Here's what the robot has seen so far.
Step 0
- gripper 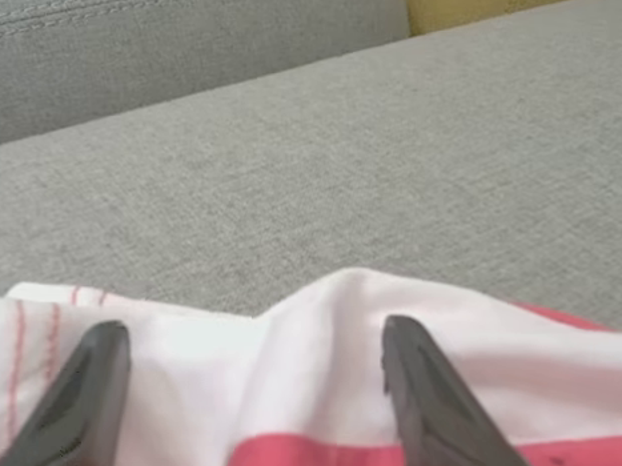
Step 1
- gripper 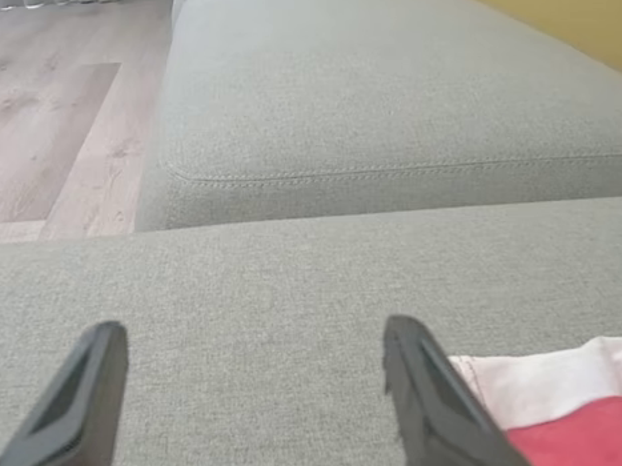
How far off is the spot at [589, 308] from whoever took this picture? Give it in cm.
31cm.
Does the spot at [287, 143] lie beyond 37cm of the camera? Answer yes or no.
Yes.
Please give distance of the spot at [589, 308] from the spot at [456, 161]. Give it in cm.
30cm.
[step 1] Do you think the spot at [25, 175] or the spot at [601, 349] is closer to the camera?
The spot at [601, 349].
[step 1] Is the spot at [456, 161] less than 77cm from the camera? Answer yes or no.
Yes.
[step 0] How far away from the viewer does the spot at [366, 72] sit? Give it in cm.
22cm.
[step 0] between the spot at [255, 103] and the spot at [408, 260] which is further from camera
The spot at [255, 103].
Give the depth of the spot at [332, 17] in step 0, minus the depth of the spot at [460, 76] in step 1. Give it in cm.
-28cm.
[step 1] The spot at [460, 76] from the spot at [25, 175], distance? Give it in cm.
108cm.
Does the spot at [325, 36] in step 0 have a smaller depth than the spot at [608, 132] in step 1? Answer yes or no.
Yes.
